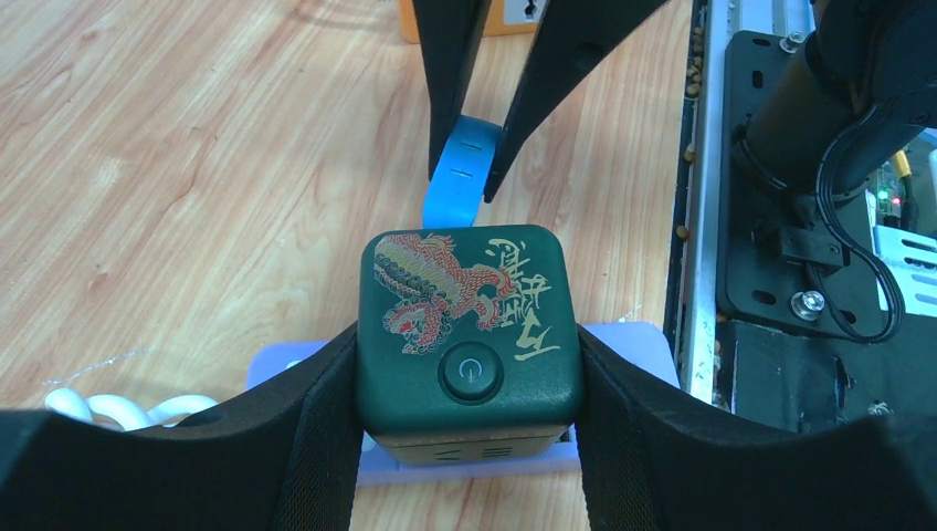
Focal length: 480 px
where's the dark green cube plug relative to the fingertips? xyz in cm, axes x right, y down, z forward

(-0.1, 1.0, -3.9)

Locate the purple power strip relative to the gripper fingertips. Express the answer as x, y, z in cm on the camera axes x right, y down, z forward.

(6.1, 0.8, 3.2)

